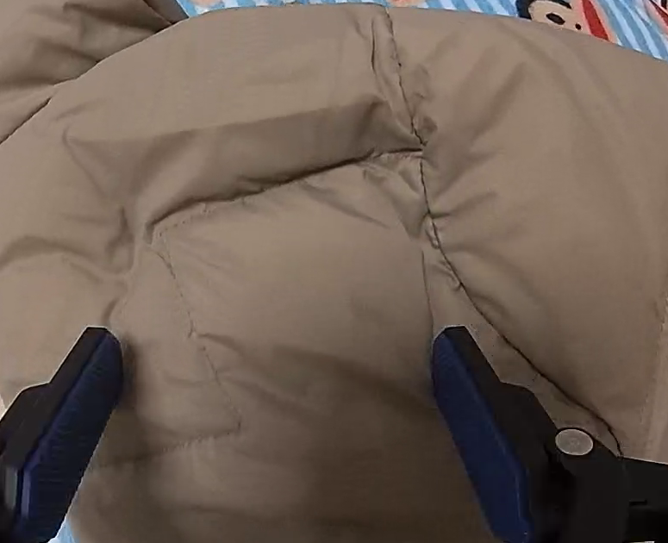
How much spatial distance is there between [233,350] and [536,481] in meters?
0.076

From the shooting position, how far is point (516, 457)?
8.0 centimetres

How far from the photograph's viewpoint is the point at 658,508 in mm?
71

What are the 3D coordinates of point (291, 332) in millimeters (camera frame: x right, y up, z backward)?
(-10, -14, -125)

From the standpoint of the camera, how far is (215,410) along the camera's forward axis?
12.3 centimetres

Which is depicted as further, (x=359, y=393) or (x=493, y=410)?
(x=359, y=393)

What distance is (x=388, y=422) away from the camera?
0.125m

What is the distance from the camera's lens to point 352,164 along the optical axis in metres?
0.141

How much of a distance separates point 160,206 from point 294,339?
5.2 cm

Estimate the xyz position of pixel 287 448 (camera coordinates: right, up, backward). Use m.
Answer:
(-0.010, -0.043, -0.123)

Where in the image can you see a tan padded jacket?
(323,228)

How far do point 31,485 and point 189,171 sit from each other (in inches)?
3.59

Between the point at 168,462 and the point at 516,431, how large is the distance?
0.084 meters

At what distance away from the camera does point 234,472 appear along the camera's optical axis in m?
0.123

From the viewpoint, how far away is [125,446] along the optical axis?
125mm

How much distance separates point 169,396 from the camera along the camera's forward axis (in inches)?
4.88
